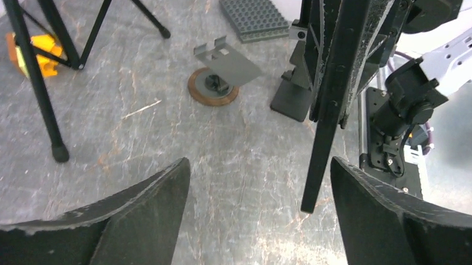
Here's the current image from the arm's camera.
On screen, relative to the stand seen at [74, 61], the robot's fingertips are lower.
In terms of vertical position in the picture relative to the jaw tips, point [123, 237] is further down.
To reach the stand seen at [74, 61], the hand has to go left.
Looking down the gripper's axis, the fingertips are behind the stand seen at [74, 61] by 28.7 centimeters.
